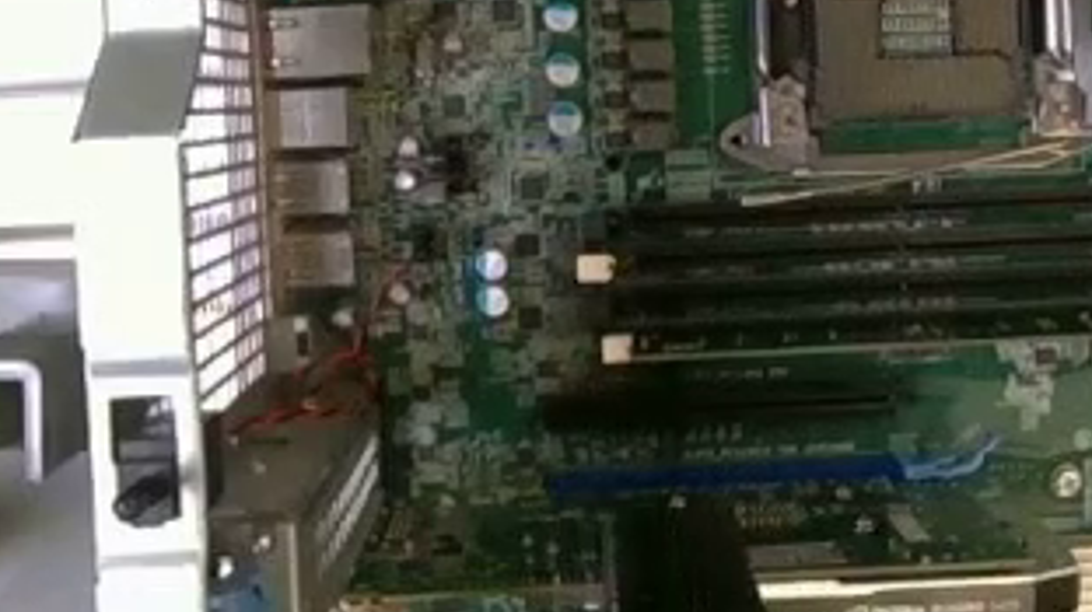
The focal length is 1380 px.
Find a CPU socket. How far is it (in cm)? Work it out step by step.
Position in the image: (925, 36)
Edges: (755, 29), (1091, 13)
Apparent size = sqrt((1091 - 755)^2 + (29 - 13)^2) = 336 px
Physical size ≈ 8.5 cm
Depth = focal length * physical size / apparent size = 1380 * 8.5 / 336 = 34.9 cm
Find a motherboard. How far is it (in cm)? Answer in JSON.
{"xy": [876, 106], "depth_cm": 35.6}
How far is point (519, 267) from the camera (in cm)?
35.8
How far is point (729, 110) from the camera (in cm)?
35.8
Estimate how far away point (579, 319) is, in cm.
35.7
